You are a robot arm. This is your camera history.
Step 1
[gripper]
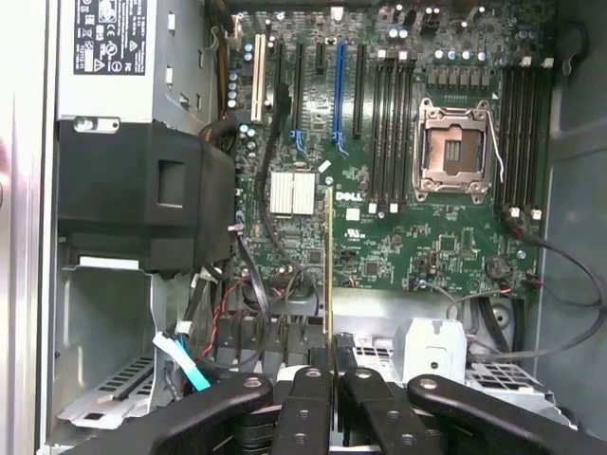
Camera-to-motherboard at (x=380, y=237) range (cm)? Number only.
38.0

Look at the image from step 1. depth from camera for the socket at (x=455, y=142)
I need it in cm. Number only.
37.0

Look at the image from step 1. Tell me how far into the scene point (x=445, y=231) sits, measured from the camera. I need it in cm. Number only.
37.5

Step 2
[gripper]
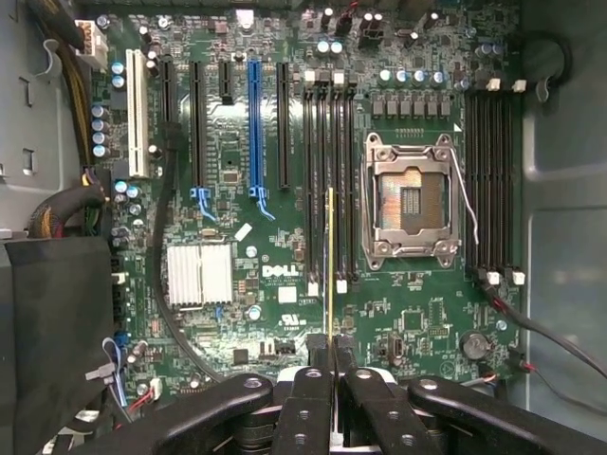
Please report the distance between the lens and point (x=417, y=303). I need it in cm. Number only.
28.9

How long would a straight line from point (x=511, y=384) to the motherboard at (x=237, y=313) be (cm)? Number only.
23.4

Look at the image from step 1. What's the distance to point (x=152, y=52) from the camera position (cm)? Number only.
24.6

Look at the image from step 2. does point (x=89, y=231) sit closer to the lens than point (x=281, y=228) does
yes

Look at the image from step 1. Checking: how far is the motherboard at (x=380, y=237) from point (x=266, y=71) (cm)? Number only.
20.6

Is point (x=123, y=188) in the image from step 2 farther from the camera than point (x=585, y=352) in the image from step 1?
no

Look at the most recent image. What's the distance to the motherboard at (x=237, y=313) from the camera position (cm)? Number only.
27.7

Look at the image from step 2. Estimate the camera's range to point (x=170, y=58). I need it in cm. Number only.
26.6

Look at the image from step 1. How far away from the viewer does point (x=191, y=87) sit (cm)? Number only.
31.4

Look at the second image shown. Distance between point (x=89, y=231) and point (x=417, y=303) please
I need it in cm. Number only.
23.9

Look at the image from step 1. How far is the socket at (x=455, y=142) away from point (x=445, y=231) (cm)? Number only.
8.9

